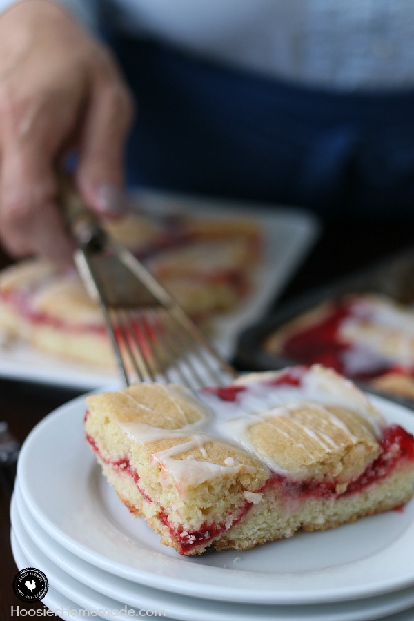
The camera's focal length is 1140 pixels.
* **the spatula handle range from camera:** 64 cm
